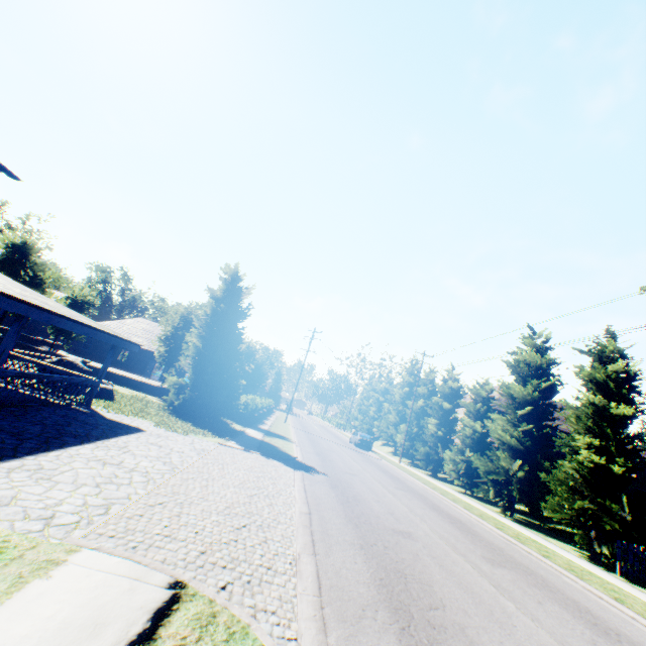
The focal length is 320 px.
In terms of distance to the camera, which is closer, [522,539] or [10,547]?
[10,547]

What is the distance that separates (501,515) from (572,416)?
6883 millimetres

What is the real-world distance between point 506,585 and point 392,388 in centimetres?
4123

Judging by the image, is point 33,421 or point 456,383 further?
point 456,383

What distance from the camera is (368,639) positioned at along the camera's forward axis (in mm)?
4180

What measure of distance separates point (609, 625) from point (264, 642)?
8.79m

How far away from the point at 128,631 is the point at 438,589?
5.69 m

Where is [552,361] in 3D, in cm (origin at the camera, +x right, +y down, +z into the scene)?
(1509, 255, 2122)

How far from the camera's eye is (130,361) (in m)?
43.4

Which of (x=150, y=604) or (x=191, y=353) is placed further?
(x=191, y=353)

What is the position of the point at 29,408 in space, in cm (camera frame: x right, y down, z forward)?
(-916, 267, 1009)

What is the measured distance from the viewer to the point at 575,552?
48.5 ft

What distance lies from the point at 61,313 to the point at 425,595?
11354 millimetres

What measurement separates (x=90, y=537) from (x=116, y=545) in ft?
1.32

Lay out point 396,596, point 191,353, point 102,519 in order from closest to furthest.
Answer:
1. point 102,519
2. point 396,596
3. point 191,353

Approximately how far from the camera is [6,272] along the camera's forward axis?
84.6ft

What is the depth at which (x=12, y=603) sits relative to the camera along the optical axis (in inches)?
117

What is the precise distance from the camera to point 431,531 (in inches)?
414

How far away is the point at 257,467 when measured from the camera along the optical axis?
11.4 metres

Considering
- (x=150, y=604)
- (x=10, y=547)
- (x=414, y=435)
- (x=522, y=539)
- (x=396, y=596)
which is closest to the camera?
(x=150, y=604)

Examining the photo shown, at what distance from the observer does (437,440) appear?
1211 inches

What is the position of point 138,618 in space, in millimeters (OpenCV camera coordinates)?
(-1858, 2978, 3258)

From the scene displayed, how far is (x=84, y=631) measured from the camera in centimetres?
293
